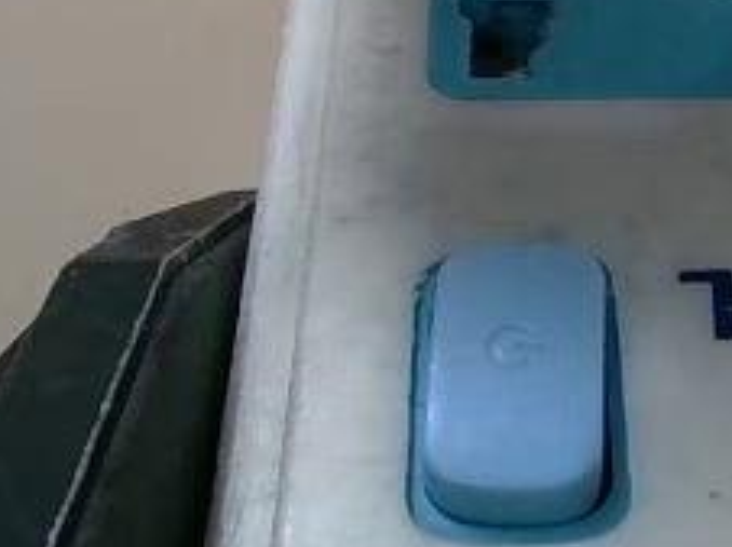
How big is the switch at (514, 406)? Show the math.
True size ~ 1.6 cm
Endpoints: (514, 247), (514, 525)
Size in the image = 525 - 247 = 278 px
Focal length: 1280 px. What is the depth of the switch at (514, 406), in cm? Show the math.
Depth = focal length * true size / size in the image = 1280 * 1.6 / 278 = 7.4 cm
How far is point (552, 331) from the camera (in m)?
0.07
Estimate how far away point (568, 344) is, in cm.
7.2
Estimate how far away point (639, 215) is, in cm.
8.1
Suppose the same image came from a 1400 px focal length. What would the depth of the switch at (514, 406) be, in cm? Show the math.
Depth = focal length * true size / size in the image = 1400 * 1.6 / 278 = 8.1 cm
